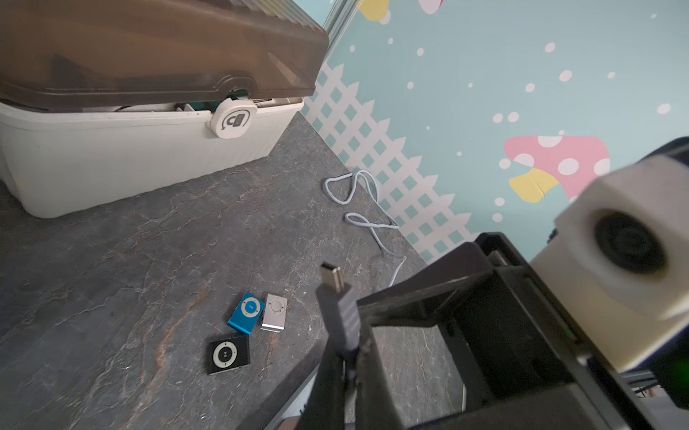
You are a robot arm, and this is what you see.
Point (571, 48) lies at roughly 42.0 cm from the camera.
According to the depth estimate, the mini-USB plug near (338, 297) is 6.7 cm from the camera.
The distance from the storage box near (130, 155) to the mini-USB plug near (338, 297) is 27.1 cm.
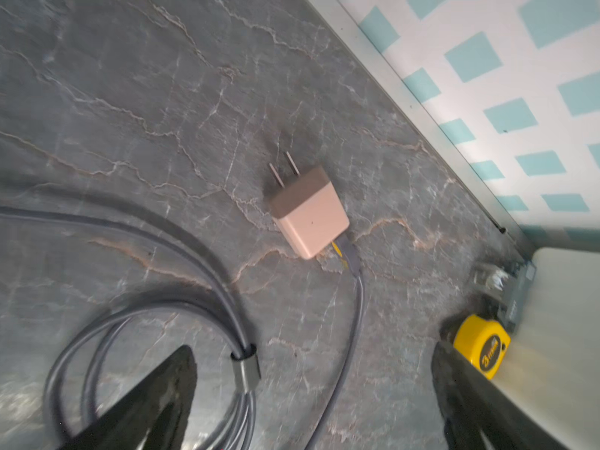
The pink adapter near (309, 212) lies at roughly 15.6 cm from the camera.
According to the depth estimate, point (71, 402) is 14.5 cm from the camera.
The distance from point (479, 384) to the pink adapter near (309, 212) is 10.8 cm.
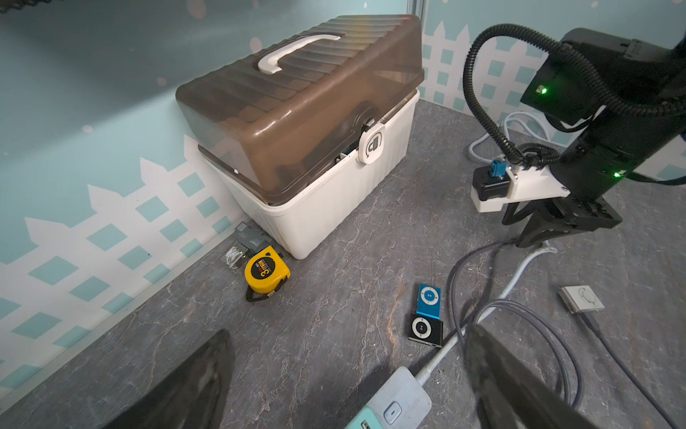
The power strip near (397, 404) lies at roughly 24.6 cm from the camera.
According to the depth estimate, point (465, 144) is 52.9 cm from the camera.
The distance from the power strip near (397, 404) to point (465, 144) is 47.5 cm.
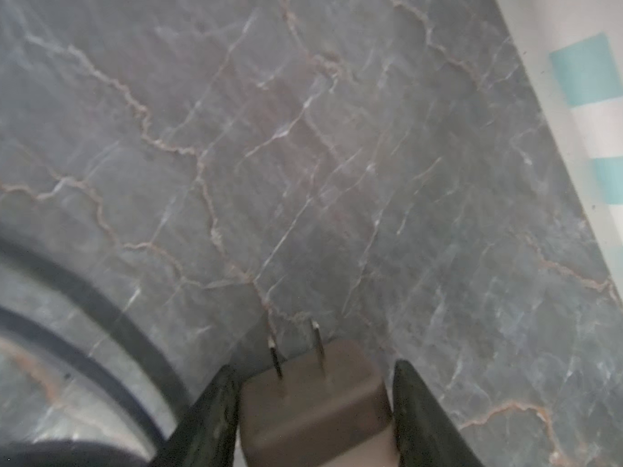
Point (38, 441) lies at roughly 8.5 cm from the camera.
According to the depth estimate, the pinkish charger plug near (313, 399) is 8.5 cm from the camera.
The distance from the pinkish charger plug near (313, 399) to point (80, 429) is 6.6 cm.
